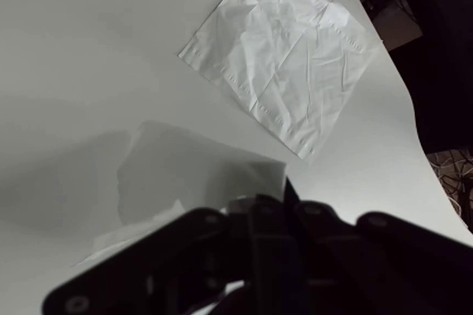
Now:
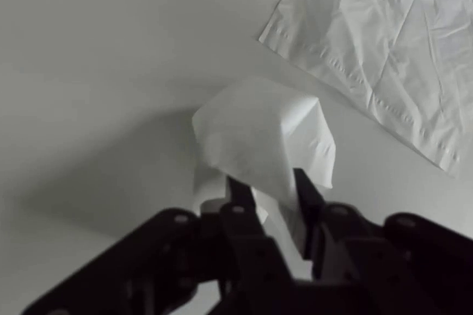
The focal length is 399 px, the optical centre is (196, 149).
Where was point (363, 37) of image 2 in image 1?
[256, 60]
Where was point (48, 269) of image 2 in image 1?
[18, 190]
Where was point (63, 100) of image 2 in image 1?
[37, 85]
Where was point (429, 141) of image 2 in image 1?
[293, 138]
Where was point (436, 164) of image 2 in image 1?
[296, 153]
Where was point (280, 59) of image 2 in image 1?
[193, 70]
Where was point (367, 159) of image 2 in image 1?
[245, 145]
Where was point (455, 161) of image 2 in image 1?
[311, 153]
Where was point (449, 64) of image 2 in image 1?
[319, 85]
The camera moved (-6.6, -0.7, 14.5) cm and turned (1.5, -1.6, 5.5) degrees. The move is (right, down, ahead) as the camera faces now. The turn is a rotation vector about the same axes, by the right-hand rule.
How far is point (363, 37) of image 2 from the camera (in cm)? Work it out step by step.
In image 1: (256, 60)
Lens distortion: small
Corrected for the turn = (256, 60) rotated by (-1.5, 1.6, -5.5) degrees = (259, 65)
Disparity in x = 259 − 363 = -104 px
Pixels from centre = 259 − 196 = 63 px
Depth = (focal length × move right − pixels from centre × move ahead) ÷ disparity = (399 × (-6.6) − 63 × 14.5) ÷ (-104) = (-2633.4 − 913.5) ÷ (-104) = -3546.9 ÷ (-104) = 34.1 cm
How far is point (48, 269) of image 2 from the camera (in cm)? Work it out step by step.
In image 1: (18, 190)
Lens distortion: small
Corrected for the turn = (18, 190) rotated by (-1.5, 1.6, -5.5) degrees = (36, 216)
Disparity in y = 216 − 269 = -53 px
Pixels from centre = 216 − 149 = 67 px
Depth = (focal length × move down − pixels from centre × move ahead) ÷ disparity = (399 × (-0.7) − 67 × 14.5) ÷ (-53) = (-279.3 − 971.5) ÷ (-53) = -1250.8 ÷ (-53) = 23.6 cm
